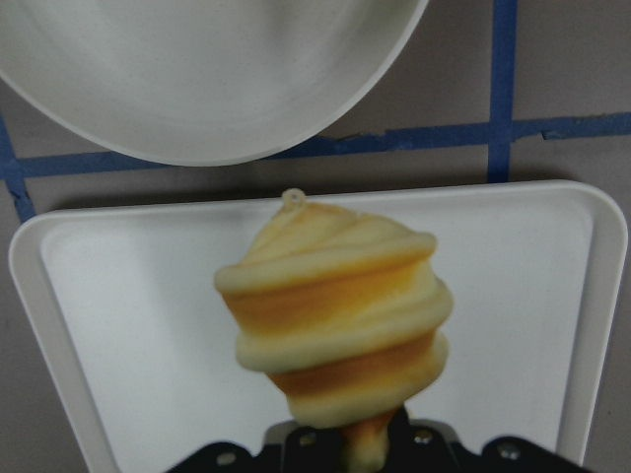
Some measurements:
The surface at column 437, row 113 lies at a distance from the surface at column 307, row 344 of about 138 millimetres.
The surface at column 304, row 93 lies at a distance from the surface at column 551, row 285 of about 158 millimetres.
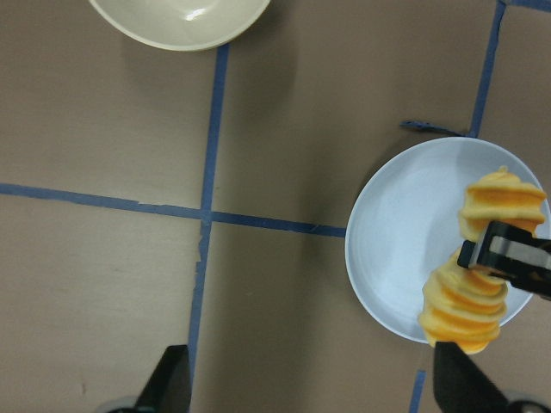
The surface at column 53, row 152 lies at a distance from the surface at column 275, row 58 of about 240 millimetres.
The surface at column 140, row 290 lies at a distance from the surface at column 134, row 187 of about 111 millimetres.
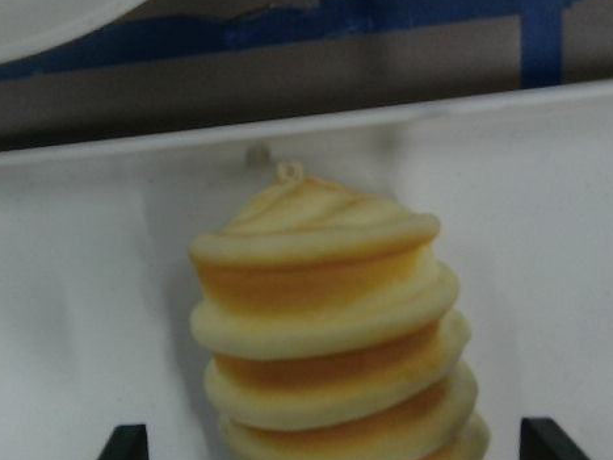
The surface at column 551, row 442 lies at a distance from the surface at column 592, row 208 of about 61 millimetres.
The surface at column 1, row 112 lies at a distance from the surface at column 364, row 134 of about 92 millimetres.
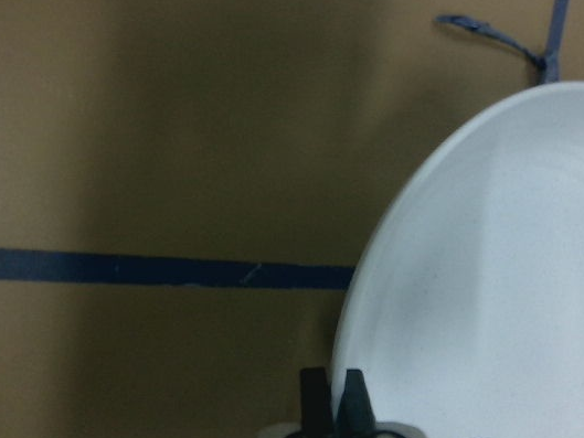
The surface at column 513, row 227 lies at a distance from the surface at column 120, row 340 of about 168 millimetres.
The surface at column 292, row 299 lies at a distance from the surface at column 324, row 147 of about 61 millimetres.
